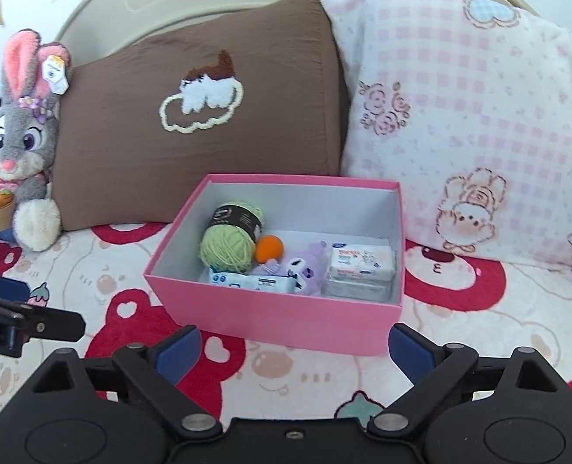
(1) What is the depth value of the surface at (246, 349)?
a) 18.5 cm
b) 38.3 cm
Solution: b
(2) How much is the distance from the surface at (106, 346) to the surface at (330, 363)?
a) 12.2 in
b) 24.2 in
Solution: a
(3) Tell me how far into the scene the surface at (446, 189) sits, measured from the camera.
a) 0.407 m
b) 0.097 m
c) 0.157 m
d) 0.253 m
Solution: a
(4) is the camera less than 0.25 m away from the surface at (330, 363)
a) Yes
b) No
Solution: b
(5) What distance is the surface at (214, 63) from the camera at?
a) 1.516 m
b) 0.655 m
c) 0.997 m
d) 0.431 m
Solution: d
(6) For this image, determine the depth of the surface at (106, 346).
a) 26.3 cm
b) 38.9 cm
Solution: b
